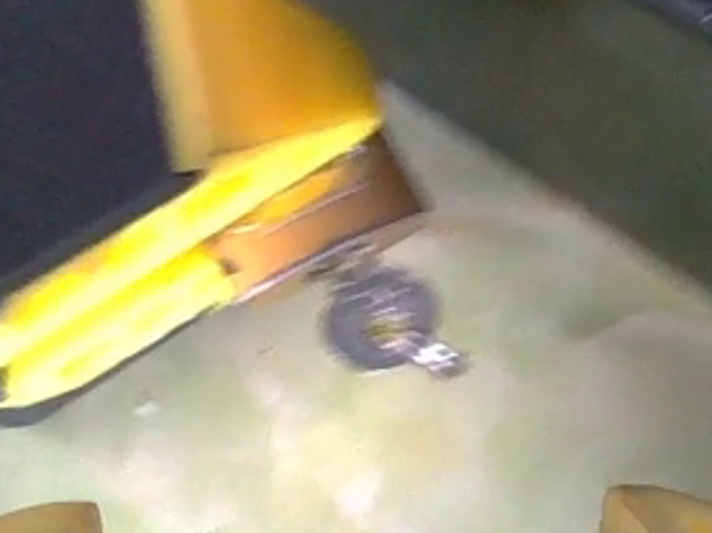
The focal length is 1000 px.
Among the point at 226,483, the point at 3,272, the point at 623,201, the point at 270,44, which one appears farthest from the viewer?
the point at 226,483

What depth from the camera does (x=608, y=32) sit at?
4.29 inches

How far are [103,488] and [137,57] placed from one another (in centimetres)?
10.6

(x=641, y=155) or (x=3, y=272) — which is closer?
(x=3, y=272)

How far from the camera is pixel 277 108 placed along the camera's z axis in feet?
0.39

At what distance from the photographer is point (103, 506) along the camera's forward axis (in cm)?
19.1

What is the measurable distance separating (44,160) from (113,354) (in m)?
0.05

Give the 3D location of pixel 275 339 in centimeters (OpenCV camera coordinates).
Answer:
(-1.5, 1.3, 19.2)

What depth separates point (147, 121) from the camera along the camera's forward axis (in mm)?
110

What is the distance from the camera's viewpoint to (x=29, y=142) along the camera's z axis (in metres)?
0.11

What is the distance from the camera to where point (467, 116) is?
6.87 inches

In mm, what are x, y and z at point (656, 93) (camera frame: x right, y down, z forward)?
(35, -20, 114)

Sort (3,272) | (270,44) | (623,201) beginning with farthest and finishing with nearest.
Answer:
(623,201), (270,44), (3,272)

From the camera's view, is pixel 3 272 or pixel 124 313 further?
pixel 124 313

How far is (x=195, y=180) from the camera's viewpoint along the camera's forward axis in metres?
0.11

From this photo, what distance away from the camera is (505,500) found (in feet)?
0.55

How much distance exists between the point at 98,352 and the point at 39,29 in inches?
2.03

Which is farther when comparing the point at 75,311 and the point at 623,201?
the point at 623,201

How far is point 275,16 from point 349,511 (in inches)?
3.52

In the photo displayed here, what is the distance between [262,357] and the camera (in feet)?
0.63

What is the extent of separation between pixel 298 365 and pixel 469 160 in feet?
0.17

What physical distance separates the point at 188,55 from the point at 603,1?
1.83 inches

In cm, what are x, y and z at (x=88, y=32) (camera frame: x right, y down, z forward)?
(-3.1, -2.7, 11.2)
